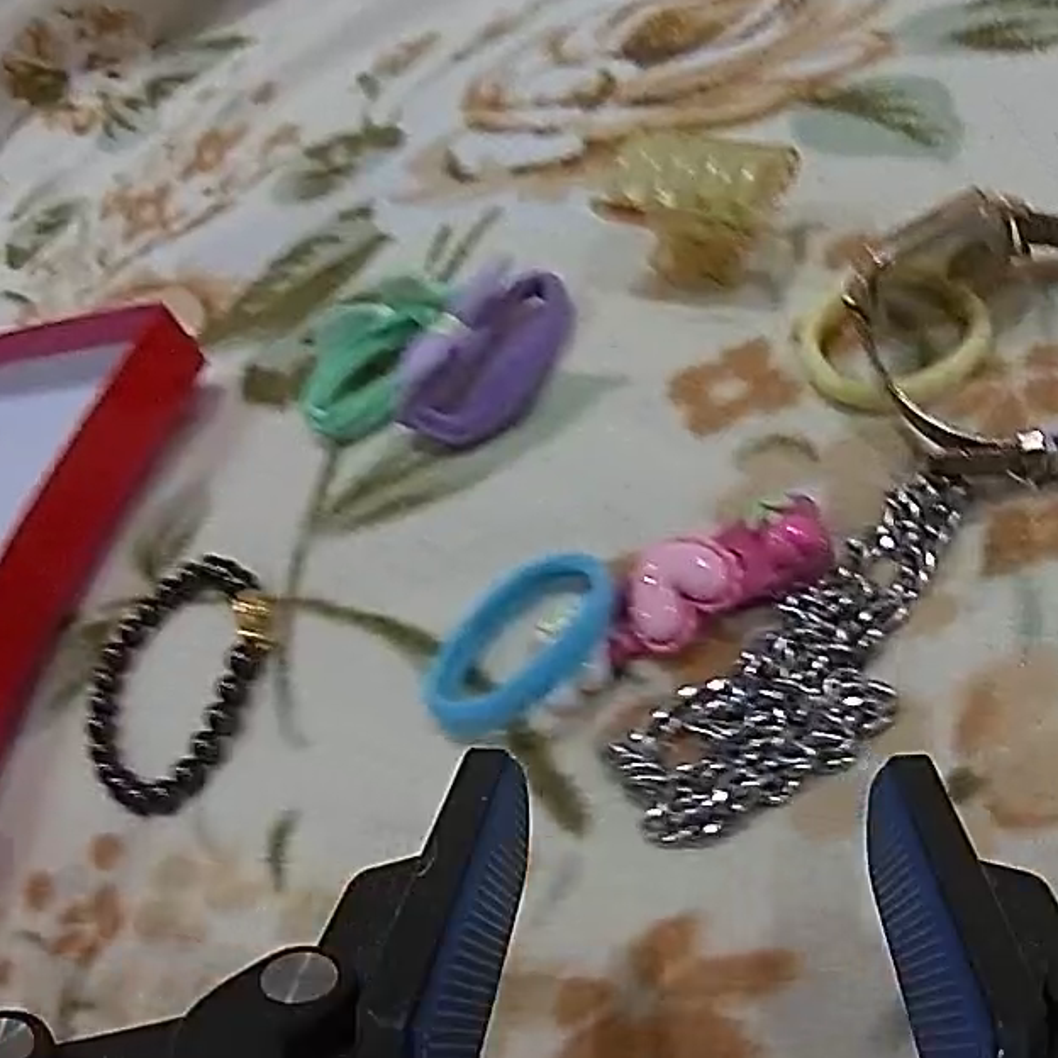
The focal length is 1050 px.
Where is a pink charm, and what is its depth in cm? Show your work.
Location: (687, 580)
Endpoints: (614, 627), (821, 511)
Apparent size = sqrt((821 - 614)^2 + (627 - 511)^2) = 237 px
True size ≈ 4.3 cm
Depth = focal length * true size / apparent size = 1050 * 4.3 / 237 = 19.1 cm
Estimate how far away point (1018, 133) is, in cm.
23.0
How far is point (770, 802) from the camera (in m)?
0.160
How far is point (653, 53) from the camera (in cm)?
31.3
